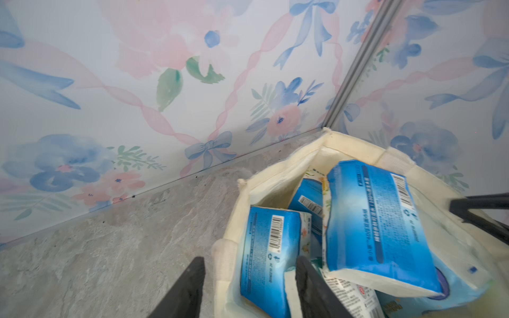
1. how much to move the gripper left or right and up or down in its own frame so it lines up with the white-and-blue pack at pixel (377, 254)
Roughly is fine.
12 centimeters right, then 7 centimeters down
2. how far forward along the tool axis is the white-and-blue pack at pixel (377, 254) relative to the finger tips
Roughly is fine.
6 centimeters
